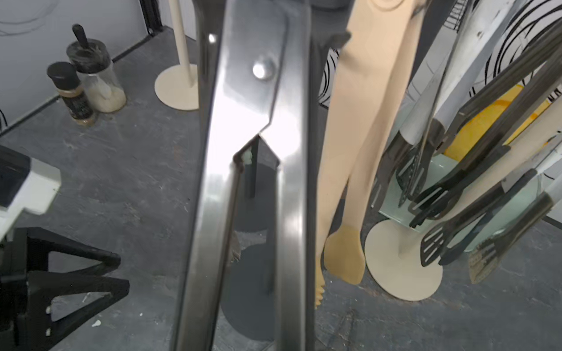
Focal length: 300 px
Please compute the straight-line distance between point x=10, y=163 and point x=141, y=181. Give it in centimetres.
Approx. 33.9 centimetres.
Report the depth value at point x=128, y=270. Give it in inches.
Approx. 17.8 inches.
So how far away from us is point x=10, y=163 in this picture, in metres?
Approx. 0.211 metres.
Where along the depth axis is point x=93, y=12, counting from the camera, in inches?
Approx. 27.6 inches.
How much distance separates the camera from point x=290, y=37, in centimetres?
Approx. 8.1 centimetres.
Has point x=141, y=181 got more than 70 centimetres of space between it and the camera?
No.
